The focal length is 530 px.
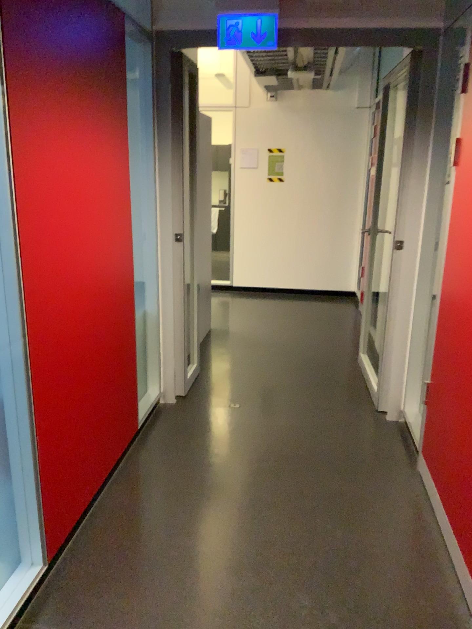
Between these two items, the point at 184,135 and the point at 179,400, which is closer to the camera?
the point at 184,135

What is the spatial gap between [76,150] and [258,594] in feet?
5.77

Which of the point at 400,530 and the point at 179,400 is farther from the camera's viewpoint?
the point at 179,400

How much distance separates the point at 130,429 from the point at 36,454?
102cm

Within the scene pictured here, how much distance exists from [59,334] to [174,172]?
155 cm

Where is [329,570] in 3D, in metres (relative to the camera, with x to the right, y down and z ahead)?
(0.36, 1.00, 2.00)

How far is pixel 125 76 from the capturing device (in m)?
2.60

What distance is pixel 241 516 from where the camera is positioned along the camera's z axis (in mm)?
2303

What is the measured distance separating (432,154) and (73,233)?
1.93 m

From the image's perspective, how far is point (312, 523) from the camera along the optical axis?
2266mm

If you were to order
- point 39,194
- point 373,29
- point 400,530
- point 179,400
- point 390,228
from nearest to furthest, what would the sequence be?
point 39,194 → point 400,530 → point 373,29 → point 390,228 → point 179,400

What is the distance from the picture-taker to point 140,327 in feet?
9.32

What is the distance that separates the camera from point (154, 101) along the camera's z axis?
294 centimetres

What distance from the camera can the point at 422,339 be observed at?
281 centimetres

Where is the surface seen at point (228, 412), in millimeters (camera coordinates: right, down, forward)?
(-40, 658, 3289)

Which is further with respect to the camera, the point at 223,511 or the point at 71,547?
the point at 223,511

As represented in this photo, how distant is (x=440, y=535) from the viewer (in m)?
2.15

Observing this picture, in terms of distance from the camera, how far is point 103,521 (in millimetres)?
2254

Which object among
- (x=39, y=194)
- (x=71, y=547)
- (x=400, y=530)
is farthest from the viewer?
(x=400, y=530)

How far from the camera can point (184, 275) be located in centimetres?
341

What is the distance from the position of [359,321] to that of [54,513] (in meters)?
2.94

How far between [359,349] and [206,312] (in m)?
1.28

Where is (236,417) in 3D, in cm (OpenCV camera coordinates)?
(1, 68, 323)
